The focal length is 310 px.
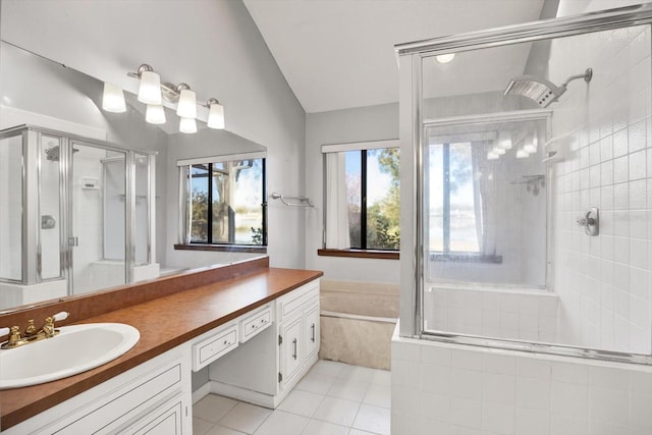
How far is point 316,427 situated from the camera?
72.4 inches

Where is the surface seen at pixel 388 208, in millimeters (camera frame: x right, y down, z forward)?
(693, -101, 3463)

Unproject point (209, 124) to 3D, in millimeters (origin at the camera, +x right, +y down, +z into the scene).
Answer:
(-838, -666, 2250)

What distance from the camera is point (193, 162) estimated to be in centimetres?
213

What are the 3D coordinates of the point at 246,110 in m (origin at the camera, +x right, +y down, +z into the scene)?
(-0.69, -0.92, 2.69)

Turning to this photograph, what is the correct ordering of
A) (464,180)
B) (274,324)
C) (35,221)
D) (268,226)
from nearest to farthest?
(35,221), (464,180), (274,324), (268,226)

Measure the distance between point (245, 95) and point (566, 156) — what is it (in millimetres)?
2339

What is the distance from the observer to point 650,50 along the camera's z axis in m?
1.19

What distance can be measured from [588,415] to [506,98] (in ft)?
4.81

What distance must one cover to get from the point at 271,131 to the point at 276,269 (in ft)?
4.29

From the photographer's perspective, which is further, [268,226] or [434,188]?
[268,226]

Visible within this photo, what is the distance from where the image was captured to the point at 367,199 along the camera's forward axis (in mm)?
3549

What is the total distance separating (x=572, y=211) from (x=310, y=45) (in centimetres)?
250

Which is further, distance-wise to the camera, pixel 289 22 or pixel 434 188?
pixel 289 22

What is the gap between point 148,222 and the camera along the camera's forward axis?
1781 millimetres

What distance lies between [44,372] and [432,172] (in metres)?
1.72

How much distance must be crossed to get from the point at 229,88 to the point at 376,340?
2.36m

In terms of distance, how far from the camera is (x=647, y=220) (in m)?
1.20

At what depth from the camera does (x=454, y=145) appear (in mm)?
1626

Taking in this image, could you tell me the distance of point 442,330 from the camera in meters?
1.45

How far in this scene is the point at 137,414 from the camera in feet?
3.44

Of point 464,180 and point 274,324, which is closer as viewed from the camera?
point 464,180

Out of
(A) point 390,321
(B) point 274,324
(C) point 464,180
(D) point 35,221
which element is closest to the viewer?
(D) point 35,221
